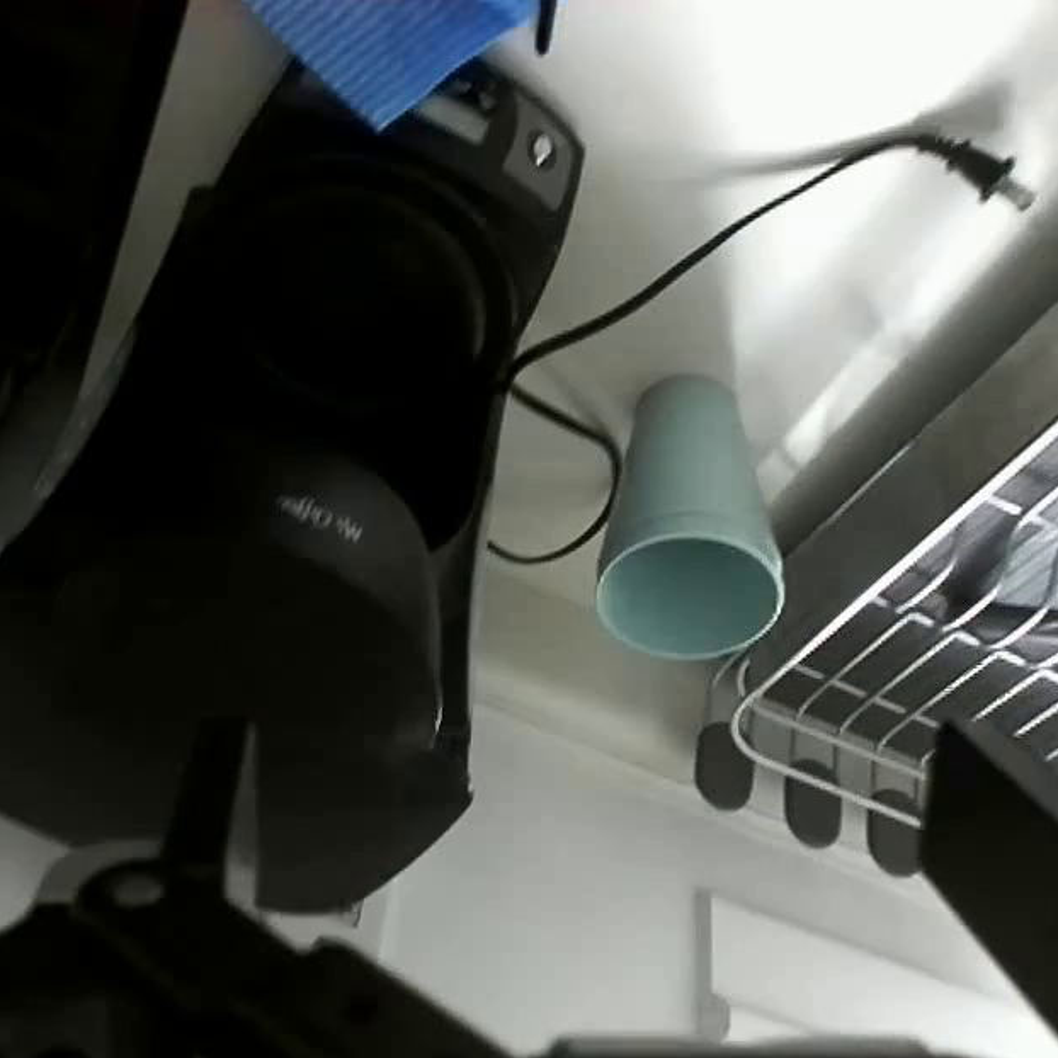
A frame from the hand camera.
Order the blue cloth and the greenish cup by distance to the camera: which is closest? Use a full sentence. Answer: Between the greenish cup and the blue cloth, the nearer to the camera turns out to be the blue cloth.
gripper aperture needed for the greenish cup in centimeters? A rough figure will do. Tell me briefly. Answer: Edge to edge, the greenish cup spans 8 centimetres.
